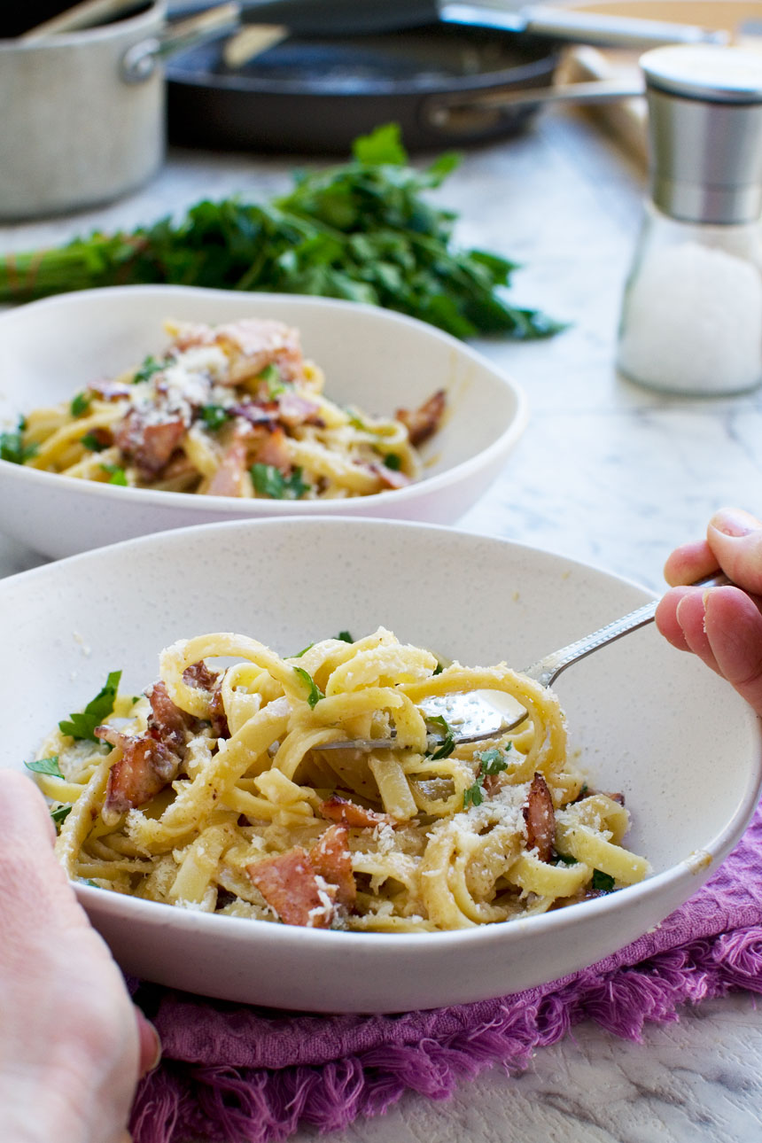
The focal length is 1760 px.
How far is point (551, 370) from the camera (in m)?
0.861
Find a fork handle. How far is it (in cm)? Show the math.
Location: (603, 637)
Edge pixels: (530, 676), (725, 575)
Span in the image = sqrt((725 - 530)^2 + (676 - 575)^2) = 220 px
True span: about 6.4 cm
Depth = focal length * true span / span in the image = 1760 * 6.4 / 220 = 51.2 cm
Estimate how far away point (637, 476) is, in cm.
75.9
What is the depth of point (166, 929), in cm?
41.3
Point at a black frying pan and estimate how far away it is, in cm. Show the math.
Location: (355, 88)
Edge pixels: (170, 105), (554, 67)
Span in the image = sqrt((554 - 170)^2 + (105 - 67)^2) = 386 px
True span: about 24.6 cm
Depth = focal length * true span / span in the image = 1760 * 24.6 / 386 = 112.2 cm
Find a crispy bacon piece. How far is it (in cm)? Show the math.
Location: (145, 755)
Edge pixels: (112, 817), (173, 702)
Span in the image = sqrt((173 - 112)^2 + (817 - 702)^2) = 130 px
True span: about 3.6 cm
Depth = focal length * true span / span in the image = 1760 * 3.6 / 130 = 48.7 cm
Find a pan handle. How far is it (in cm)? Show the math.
Location: (524, 98)
Edge pixels: (425, 117), (642, 85)
Span in the image = sqrt((642 - 425)^2 + (117 - 85)^2) = 219 px
True span: about 13.5 cm
Depth = focal length * true span / span in the image = 1760 * 13.5 / 219 = 108.5 cm
